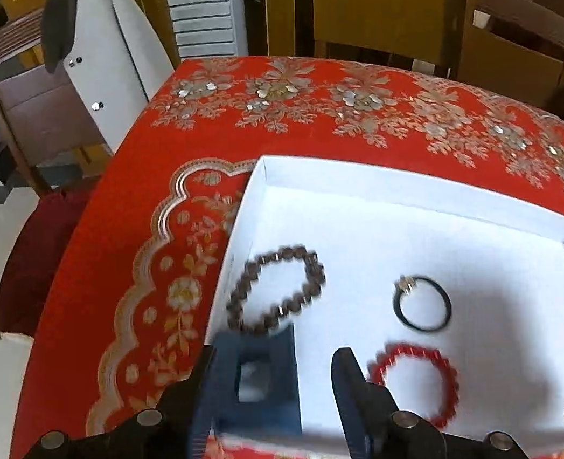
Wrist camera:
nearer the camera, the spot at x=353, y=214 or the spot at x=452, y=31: The spot at x=353, y=214
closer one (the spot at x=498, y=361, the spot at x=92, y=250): The spot at x=498, y=361
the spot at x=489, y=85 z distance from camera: 686mm
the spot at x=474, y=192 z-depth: 255mm
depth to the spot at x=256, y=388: 187mm
